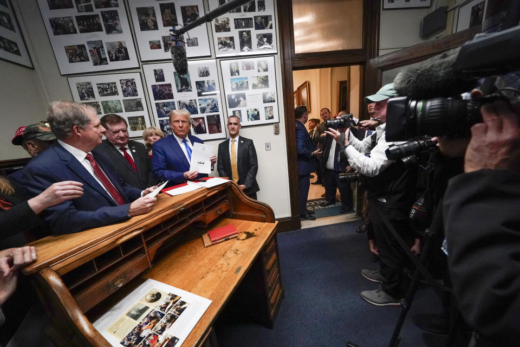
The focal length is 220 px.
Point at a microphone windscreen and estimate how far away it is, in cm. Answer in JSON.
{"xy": [433, 78], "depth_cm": 70.0}
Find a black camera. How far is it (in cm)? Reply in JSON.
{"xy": [408, 148], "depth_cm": 111.7}
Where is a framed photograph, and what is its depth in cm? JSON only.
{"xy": [115, 97], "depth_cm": 210.3}
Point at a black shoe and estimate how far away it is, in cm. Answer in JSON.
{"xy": [431, 322], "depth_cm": 140.8}
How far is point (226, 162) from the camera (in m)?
2.250
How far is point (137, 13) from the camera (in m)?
1.968
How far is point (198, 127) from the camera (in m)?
2.245
